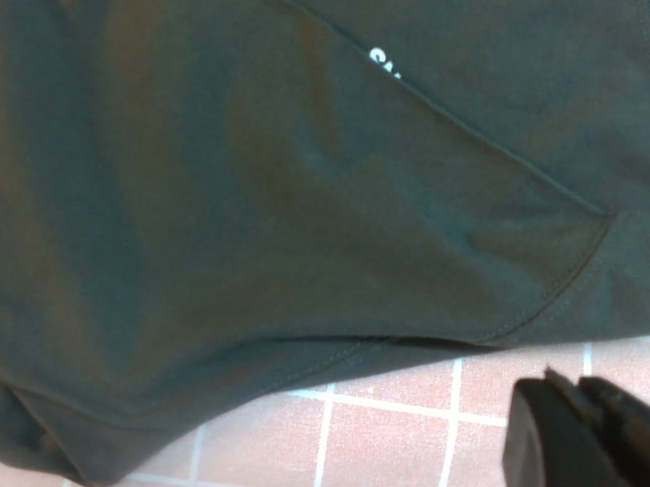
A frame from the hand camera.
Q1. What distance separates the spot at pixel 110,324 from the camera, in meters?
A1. About 0.248 meters.

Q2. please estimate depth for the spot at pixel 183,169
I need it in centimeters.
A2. Depth: 25.6 centimeters.

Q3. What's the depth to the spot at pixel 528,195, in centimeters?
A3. Maybe 25.8 centimeters.

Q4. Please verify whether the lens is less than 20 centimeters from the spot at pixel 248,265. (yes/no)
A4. no

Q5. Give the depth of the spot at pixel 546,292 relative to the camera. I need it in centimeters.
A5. Somewhere near 24.9 centimeters.

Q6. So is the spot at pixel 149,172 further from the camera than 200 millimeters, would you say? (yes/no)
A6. yes

